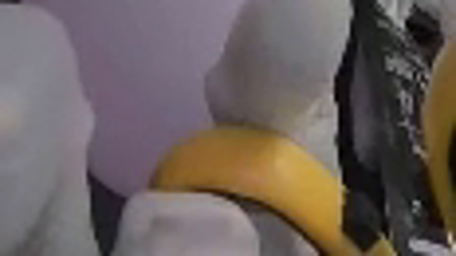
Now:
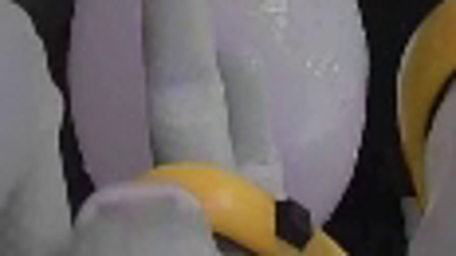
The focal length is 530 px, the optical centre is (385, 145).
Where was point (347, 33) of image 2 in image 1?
out of view
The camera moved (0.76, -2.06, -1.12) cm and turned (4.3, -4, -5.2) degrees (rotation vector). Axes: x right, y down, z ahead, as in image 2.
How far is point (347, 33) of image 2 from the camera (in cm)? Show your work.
In image 1: out of view, so can't triangulate
Depth by eye: about 25.2 cm
